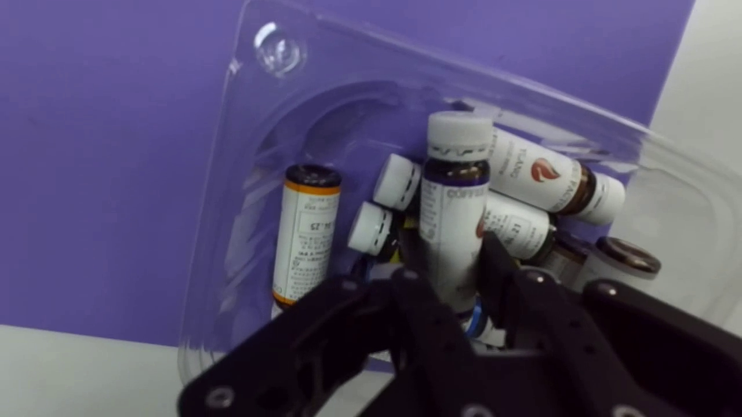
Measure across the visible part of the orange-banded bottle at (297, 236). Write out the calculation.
Physical span ≈ 2.3 cm
Edges: (278, 234), (332, 241)
Apparent span = sqrt((332 - 278)^2 + (241 - 234)^2) = 54 px
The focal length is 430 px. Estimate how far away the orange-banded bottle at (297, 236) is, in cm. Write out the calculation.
Depth = focal length * physical span / apparent span = 430 * 2.3 / 54 = 18.3 cm
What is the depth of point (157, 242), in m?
0.206
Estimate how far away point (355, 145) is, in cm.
18.9
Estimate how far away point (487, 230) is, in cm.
16.7
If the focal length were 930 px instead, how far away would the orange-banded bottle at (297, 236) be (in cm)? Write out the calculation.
Depth = focal length * physical span / apparent span = 930 * 2.3 / 54 = 39.6 cm
